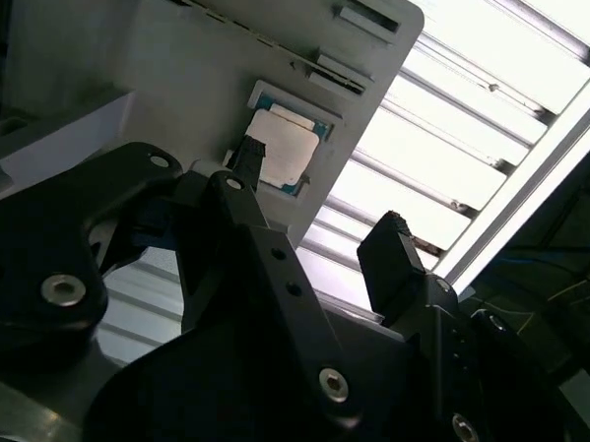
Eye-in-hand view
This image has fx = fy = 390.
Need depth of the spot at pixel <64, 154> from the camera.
Approximately 0.184 metres
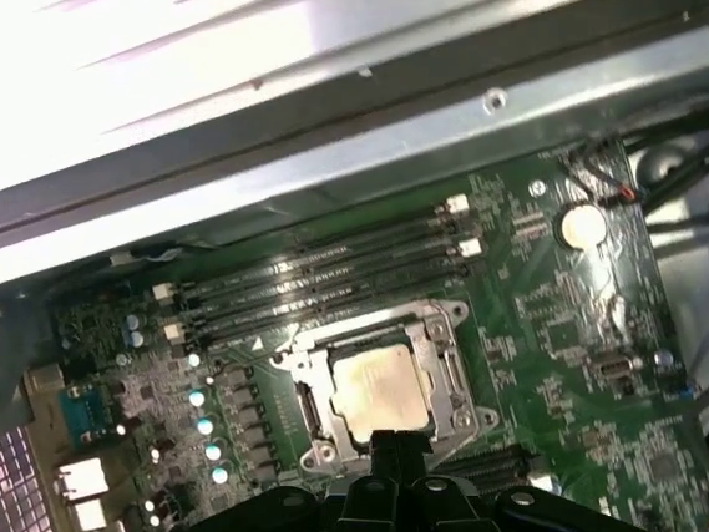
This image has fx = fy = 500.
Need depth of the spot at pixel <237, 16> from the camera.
Approximately 0.275 metres
